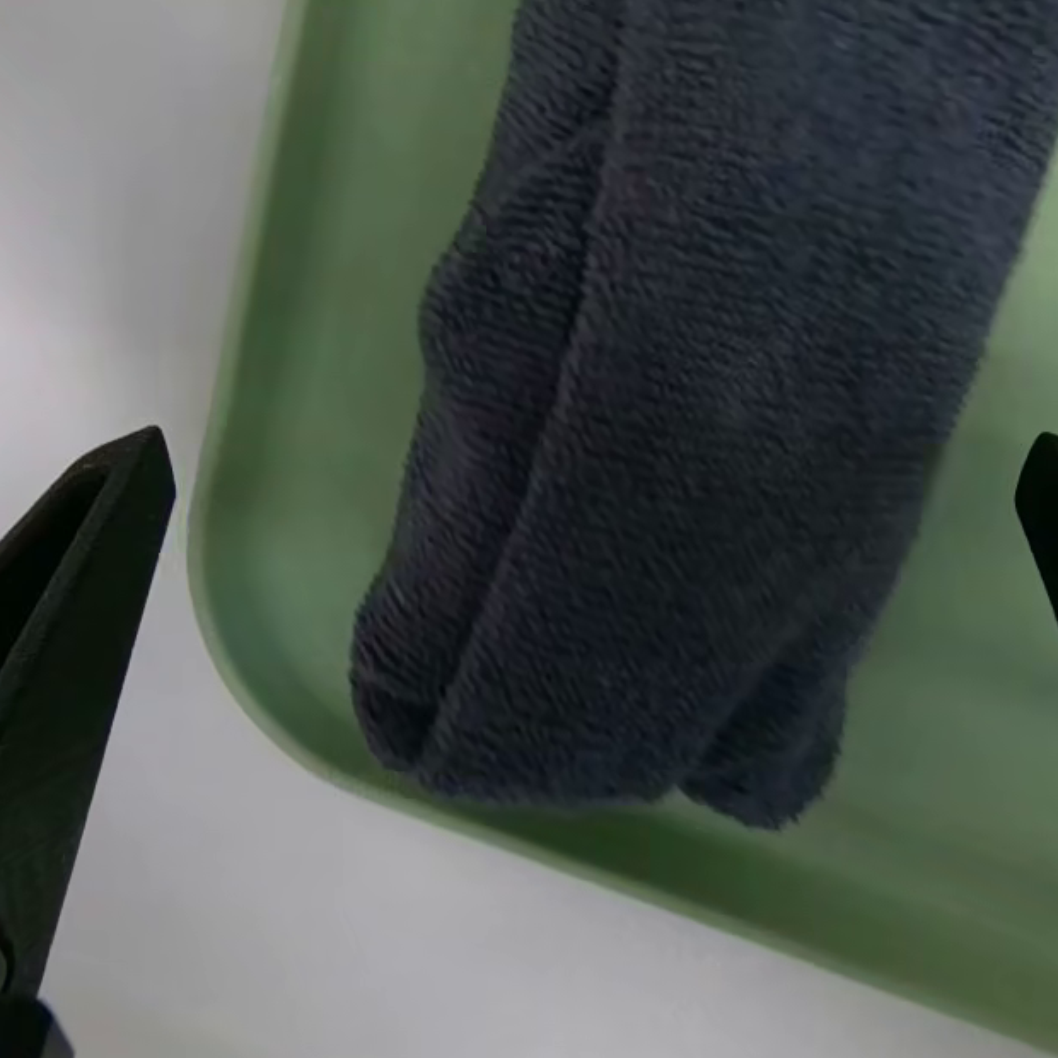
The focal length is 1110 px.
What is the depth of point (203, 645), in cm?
17.8
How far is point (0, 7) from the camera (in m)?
0.16
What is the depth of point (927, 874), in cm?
15.5
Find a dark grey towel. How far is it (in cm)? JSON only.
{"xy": [726, 270], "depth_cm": 9.6}
